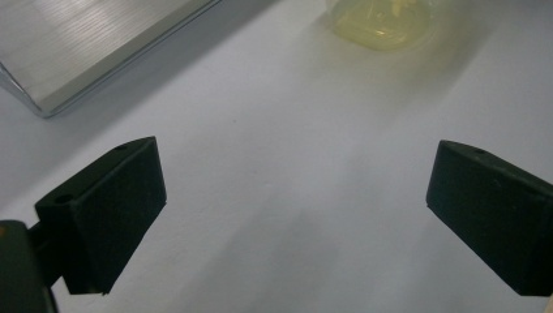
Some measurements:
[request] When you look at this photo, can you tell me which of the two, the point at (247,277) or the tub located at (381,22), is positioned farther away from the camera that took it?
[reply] the tub located at (381,22)
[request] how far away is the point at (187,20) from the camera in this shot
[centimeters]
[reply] ~22.1 centimeters
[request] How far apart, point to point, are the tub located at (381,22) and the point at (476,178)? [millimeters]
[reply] ~174 millimeters
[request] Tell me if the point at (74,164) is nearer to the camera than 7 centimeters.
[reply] no
